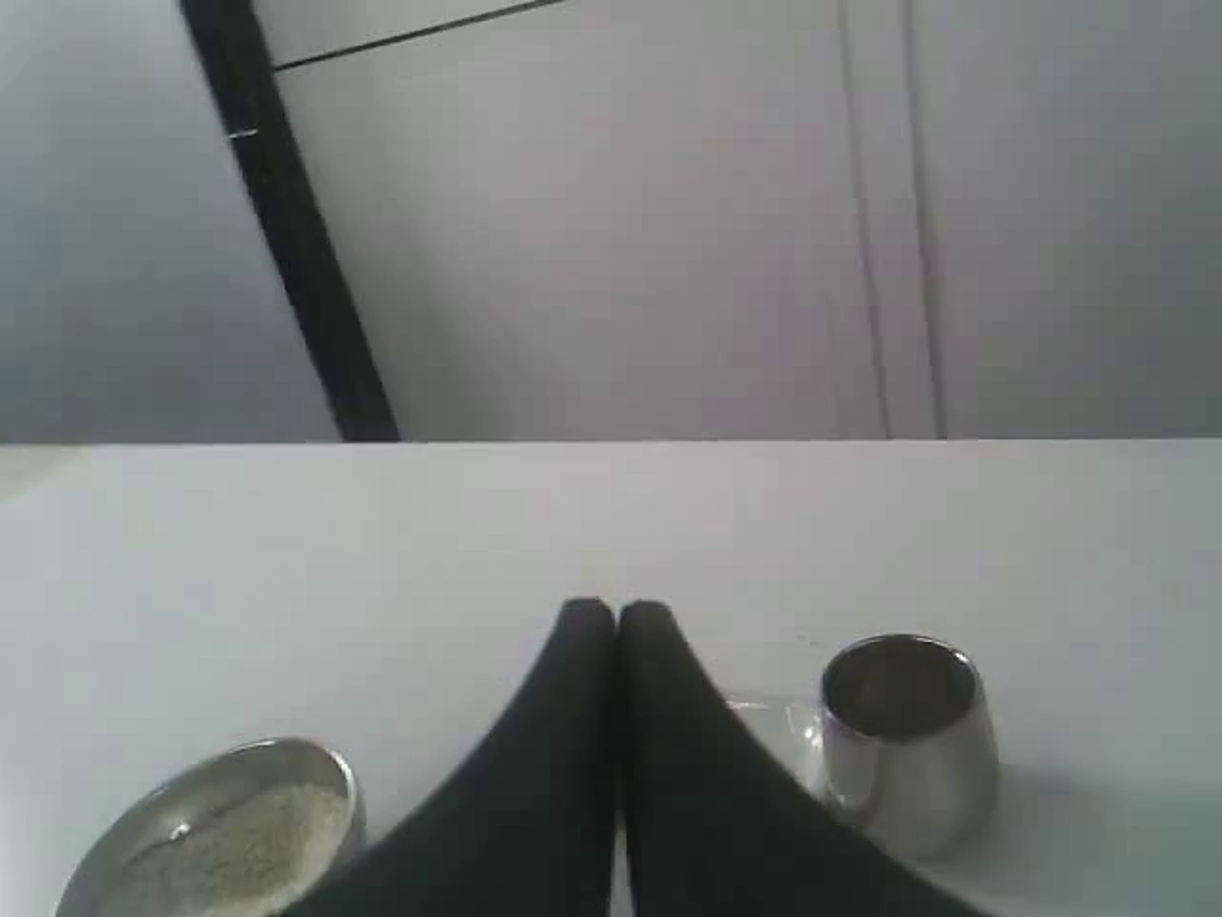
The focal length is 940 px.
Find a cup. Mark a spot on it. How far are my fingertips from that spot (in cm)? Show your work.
Where the fingertips would meet: pixel (604, 665), depth ≈ 12.0 cm
Cup: pixel (907, 742), depth ≈ 40.0 cm
Forward = object depth − fingertip depth = 40.0 − 12.0 = 28.0 cm
Right of the fingertips ≈ 12.7 cm
Down from the fingertips ≈ 10.6 cm
Total distance = √(forward² + right² + down²) = √(28.0² + 12.7² + 10.6²) = 32.5 cm
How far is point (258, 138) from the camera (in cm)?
123.1
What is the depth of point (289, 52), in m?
1.17
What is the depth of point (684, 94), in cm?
100.6
